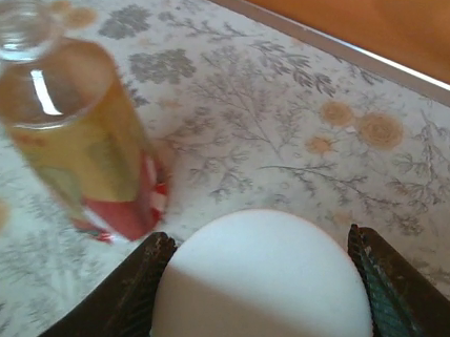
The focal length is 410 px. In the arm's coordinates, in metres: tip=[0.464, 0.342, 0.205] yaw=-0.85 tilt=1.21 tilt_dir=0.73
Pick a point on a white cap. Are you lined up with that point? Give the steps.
White cap: pixel (261, 289)
Where the gripper would land if lowered straight down: (259, 250)
Offset right in the picture ≈ 0.001 m
Offset up in the picture ≈ -0.013 m
Picture right, in the arm's axes = (cos(yaw), sin(yaw)) = (cos(-0.85), sin(-0.85)) = (0.660, -0.751)
Picture up, in the arm's axes = (-sin(yaw), cos(yaw)) = (0.751, 0.660)
Move = offset right × picture right + offset up × picture up = 0.001 × (0.660, -0.751) + (-0.013) × (0.751, 0.660) = (-0.009, -0.009) m
Goal = tip + move = (0.464, 0.342) + (-0.009, -0.009) = (0.455, 0.333) m
Length of the move = √((-0.009)² + (-0.009)²) = 0.013 m
Lined up (within 0.02 m)? 0.013 < 0.02, so yes
